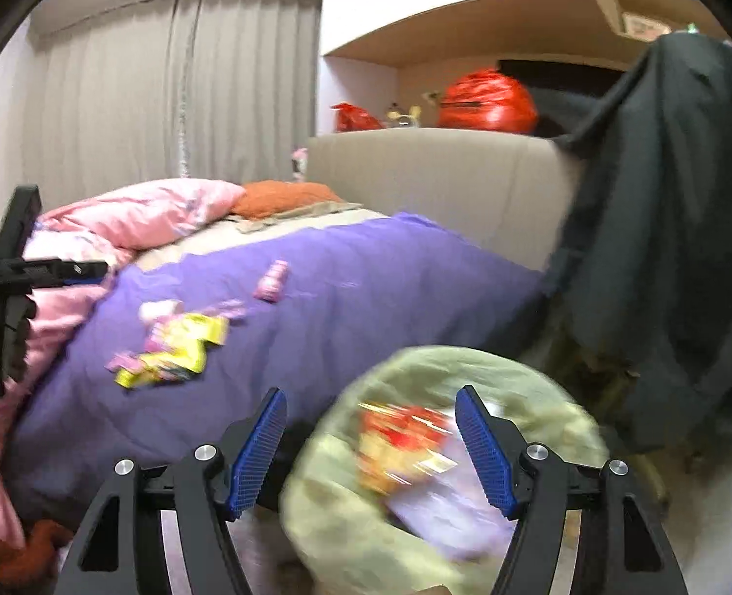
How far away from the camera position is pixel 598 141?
0.42 meters

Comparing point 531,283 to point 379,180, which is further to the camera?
point 379,180

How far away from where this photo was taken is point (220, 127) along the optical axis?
180.9cm

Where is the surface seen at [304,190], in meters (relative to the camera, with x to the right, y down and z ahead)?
(-0.233, -0.408, 1.086)

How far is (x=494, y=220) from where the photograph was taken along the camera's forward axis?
0.75m

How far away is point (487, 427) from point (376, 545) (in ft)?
0.34

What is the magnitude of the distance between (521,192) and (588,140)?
0.804 ft

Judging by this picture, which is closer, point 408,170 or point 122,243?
point 122,243

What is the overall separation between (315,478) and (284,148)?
2476mm

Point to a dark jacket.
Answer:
(665, 232)

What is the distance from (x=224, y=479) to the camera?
0.06m

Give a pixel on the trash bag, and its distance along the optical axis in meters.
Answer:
[528, 378], 0.250 meters

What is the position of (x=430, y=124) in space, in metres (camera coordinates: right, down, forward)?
(0.365, -1.007, 1.522)

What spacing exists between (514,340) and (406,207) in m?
0.65

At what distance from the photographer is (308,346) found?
377 mm

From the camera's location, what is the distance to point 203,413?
270 millimetres

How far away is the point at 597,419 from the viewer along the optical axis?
722 millimetres

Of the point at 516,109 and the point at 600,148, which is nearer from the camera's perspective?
the point at 600,148

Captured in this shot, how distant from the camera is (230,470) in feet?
0.22
